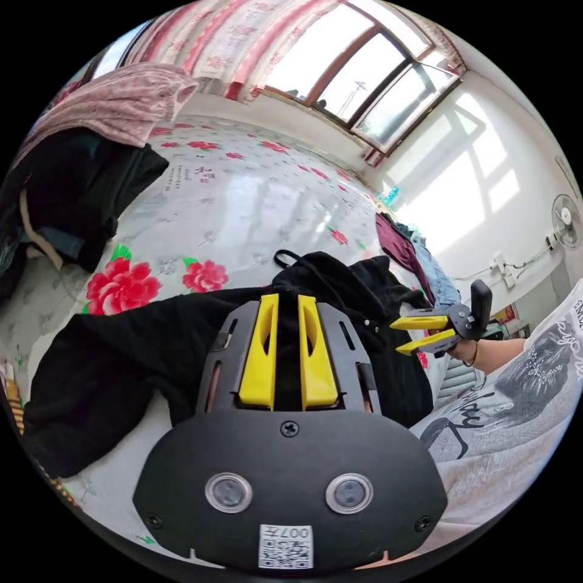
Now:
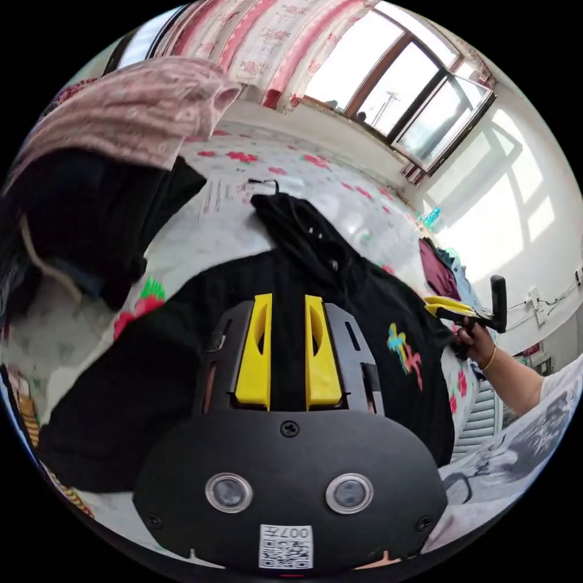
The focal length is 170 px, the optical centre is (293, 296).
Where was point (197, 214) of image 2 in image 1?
[160, 192]
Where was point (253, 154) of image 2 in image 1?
[213, 142]
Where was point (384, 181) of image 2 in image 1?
[344, 165]
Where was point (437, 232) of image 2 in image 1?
[396, 210]
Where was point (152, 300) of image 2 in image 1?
[120, 260]
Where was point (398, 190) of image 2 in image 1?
[357, 173]
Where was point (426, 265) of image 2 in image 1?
[382, 235]
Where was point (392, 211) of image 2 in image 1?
[348, 189]
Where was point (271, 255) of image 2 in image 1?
moved
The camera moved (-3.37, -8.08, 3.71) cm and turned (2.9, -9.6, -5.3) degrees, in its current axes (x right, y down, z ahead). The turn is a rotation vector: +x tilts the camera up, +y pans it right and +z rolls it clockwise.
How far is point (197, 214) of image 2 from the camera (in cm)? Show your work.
Same point in image 1: (160, 192)
Lens distortion: too large to triangulate
Depth ~ 32.2 cm
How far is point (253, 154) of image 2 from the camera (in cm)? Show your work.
Same point in image 1: (213, 142)
Lens distortion: too large to triangulate
Depth ~ 61.1 cm
